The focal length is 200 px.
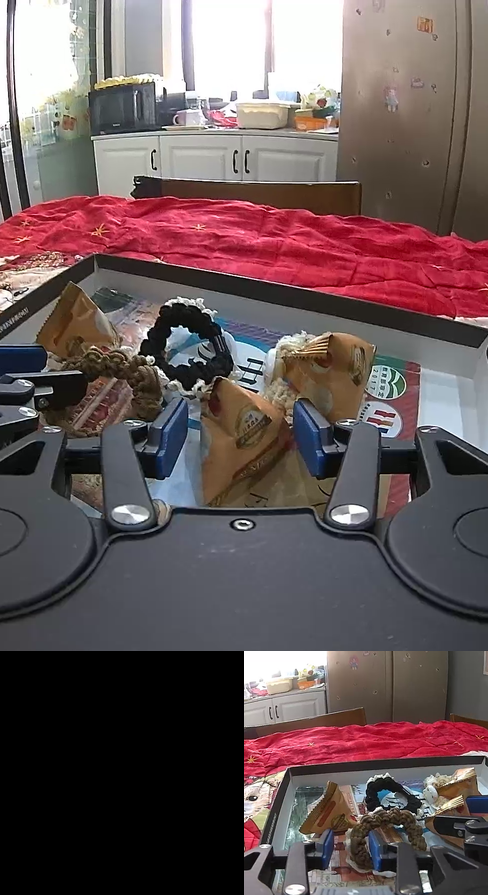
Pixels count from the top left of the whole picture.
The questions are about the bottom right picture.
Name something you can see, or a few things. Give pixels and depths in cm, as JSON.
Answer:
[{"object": "red quilted cloth", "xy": [329, 745], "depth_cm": 40.1}, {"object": "brown crocheted scrunchie", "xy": [382, 821], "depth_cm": 17.8}, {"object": "shallow black box", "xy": [382, 766], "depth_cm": 27.4}, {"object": "cream scrunchie", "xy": [432, 787], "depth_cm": 23.4}]

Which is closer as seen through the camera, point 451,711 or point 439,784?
point 439,784

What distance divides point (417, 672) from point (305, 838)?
1409 mm

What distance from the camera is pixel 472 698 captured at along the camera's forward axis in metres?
1.19

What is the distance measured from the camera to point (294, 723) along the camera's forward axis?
0.66 m

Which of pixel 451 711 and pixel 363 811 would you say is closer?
pixel 363 811

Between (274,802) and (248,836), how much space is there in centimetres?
5.8

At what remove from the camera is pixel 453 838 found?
175 mm

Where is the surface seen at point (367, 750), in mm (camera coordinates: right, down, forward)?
(3, -45, 391)

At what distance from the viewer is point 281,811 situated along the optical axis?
200mm

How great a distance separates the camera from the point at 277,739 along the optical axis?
454 mm

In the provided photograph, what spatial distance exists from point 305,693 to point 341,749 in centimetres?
135.4

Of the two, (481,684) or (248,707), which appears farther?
(248,707)

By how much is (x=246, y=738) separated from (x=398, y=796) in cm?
59.7

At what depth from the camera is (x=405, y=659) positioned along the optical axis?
1.20 meters

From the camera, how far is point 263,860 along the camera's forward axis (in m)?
0.07

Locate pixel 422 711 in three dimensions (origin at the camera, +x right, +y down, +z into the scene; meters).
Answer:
(0.428, -0.470, 1.404)

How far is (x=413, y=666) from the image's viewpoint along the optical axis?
123.6 centimetres
